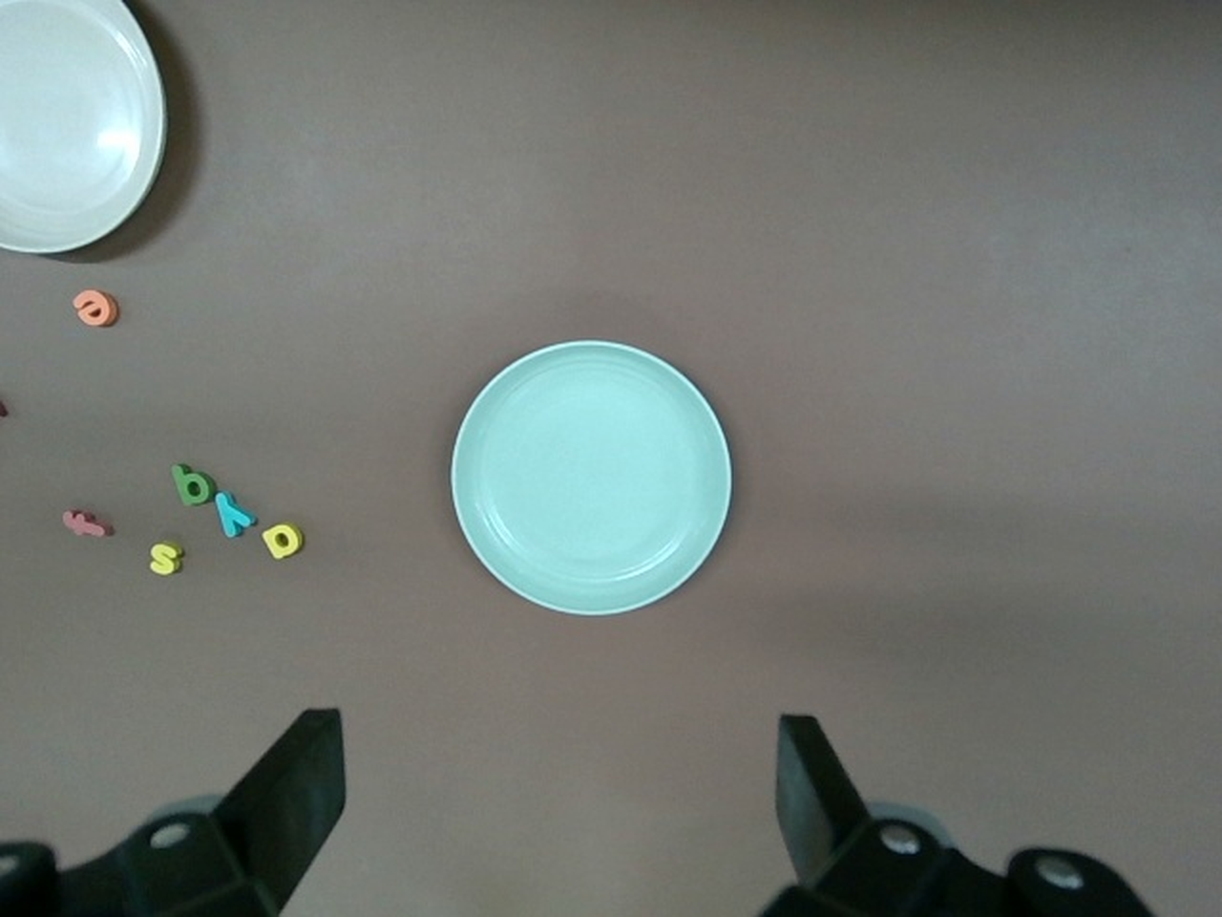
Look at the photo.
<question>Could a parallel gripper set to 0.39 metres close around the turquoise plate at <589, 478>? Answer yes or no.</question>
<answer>Yes</answer>
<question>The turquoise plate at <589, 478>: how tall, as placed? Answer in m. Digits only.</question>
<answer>0.019</answer>
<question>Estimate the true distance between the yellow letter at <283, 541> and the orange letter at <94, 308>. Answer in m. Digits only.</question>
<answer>0.218</answer>
